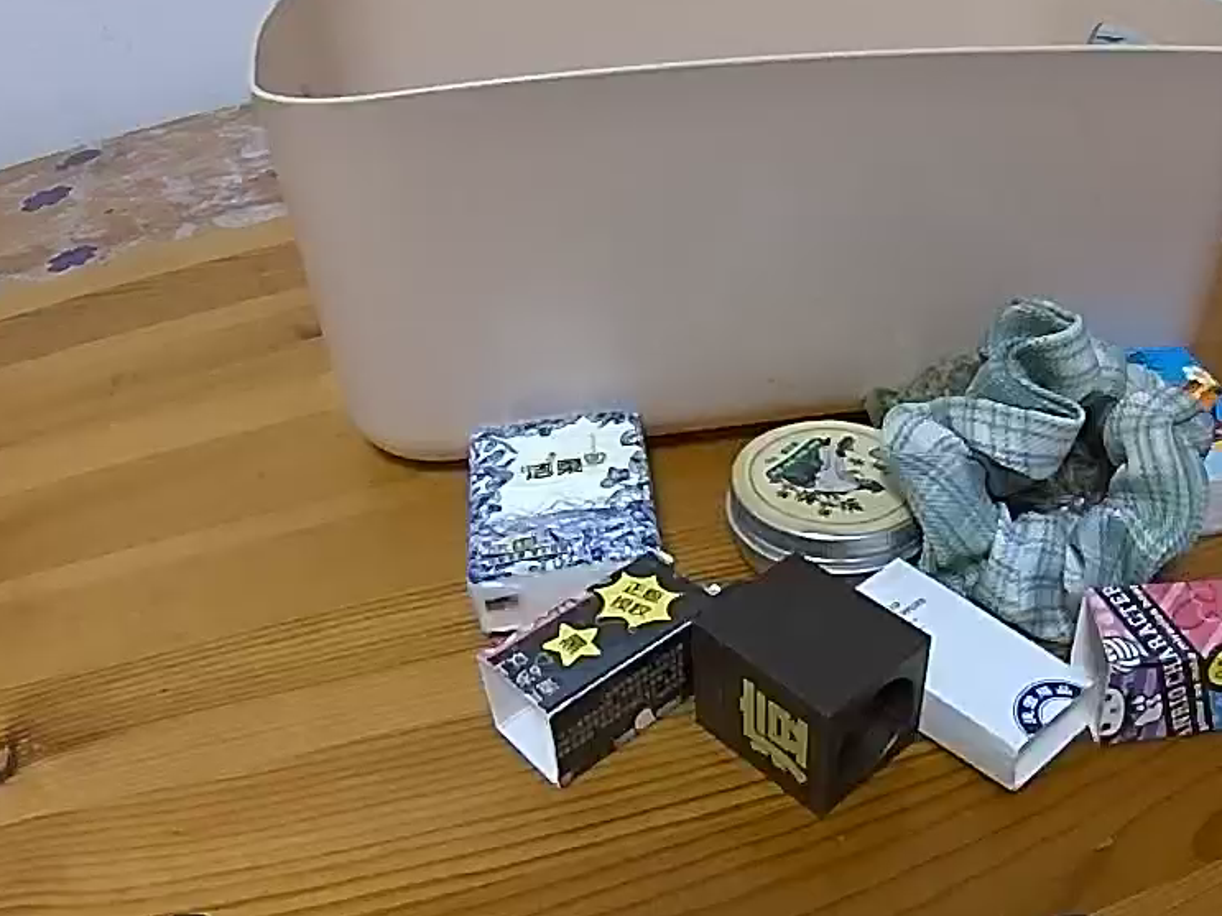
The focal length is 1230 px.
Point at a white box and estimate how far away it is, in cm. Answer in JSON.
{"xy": [1007, 704], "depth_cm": 25.8}
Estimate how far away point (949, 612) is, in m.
0.280
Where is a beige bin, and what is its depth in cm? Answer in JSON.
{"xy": [696, 170], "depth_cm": 28.8}
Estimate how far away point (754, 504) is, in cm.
30.5
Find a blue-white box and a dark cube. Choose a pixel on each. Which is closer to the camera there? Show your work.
Blue-white box: at (558, 489), depth ≈ 31.2 cm
Dark cube: at (805, 675), depth ≈ 24.7 cm
Compare the depths: 24.7 < 31.2
Closer to the camera: dark cube
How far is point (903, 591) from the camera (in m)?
0.287
